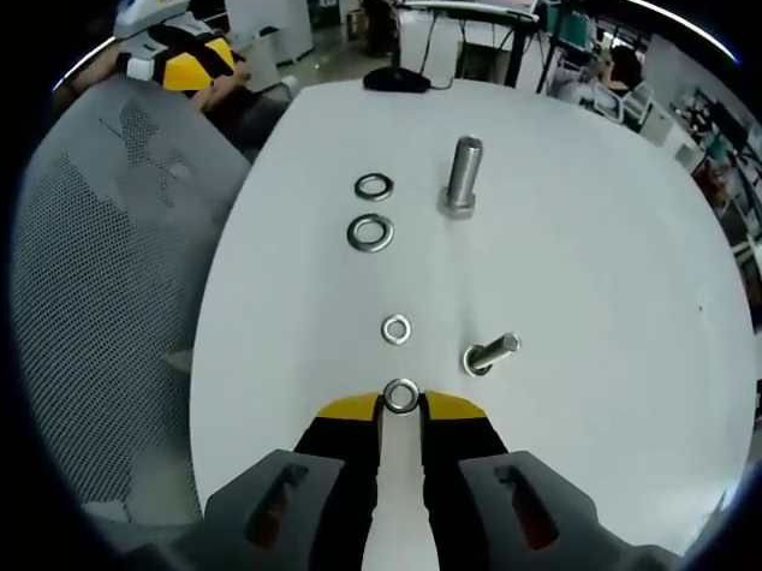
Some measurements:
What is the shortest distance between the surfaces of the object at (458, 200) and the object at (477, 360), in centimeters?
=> About 11 cm.
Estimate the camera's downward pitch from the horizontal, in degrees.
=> About 65°.
